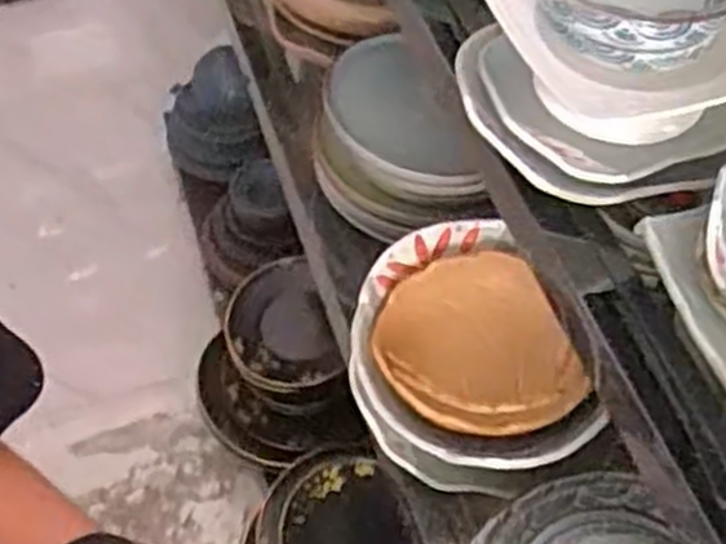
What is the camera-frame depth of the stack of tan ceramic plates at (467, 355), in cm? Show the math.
Edge pixels: (426, 262), (522, 436)
Physical span across the line of sight: about 19.1 cm
Span in the image = sqrt((522 - 426)^2 + (436 - 262)^2) = 199 px
Focal length: about 980 px
Distance = focal length * physical span / span in the image = 980 * 19.1 / 199 = 94.1 cm
